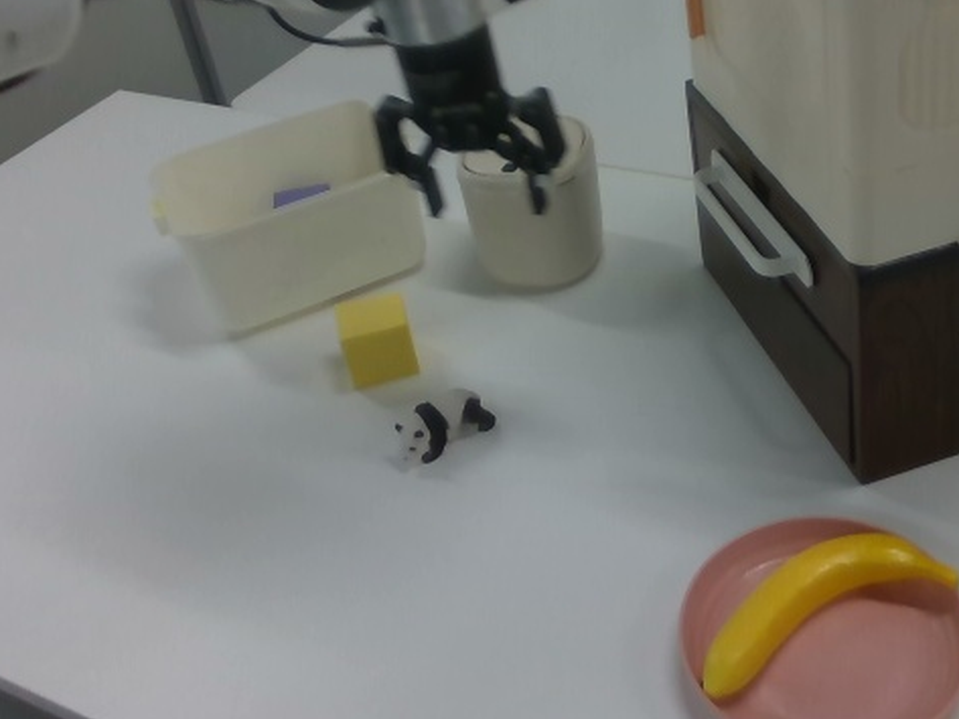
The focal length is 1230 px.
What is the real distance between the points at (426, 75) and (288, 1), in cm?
13.5
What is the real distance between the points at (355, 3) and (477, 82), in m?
0.138
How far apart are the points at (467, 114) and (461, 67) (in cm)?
5.3
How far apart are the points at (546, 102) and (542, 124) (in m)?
0.020
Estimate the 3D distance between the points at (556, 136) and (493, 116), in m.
0.053
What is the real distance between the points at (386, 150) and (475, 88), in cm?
11.1
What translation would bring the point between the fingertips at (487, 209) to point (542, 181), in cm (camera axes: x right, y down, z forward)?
4.6, -2.2, -3.8
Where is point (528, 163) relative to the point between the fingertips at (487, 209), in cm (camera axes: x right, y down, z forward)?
3.6, -3.5, -5.1
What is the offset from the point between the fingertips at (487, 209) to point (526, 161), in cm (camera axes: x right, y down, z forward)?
3.4, -3.7, -5.2
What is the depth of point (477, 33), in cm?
90.3
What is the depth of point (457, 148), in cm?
96.2
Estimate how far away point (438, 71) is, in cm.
89.6
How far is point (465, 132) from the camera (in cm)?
95.1
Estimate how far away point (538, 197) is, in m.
0.977
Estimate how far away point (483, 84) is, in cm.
91.3
